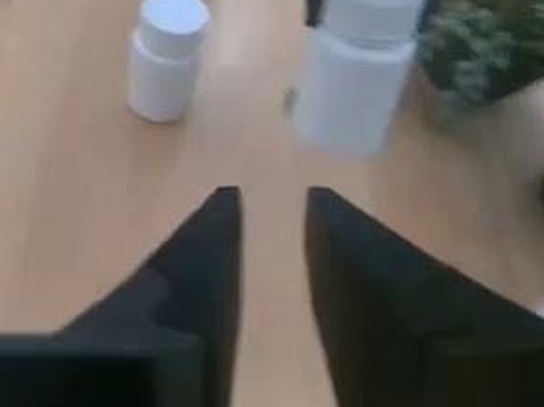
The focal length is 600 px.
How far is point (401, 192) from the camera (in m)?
0.355
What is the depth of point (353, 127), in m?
0.236
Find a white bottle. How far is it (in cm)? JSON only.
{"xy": [168, 35], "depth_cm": 30.6}
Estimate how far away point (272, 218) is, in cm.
32.7
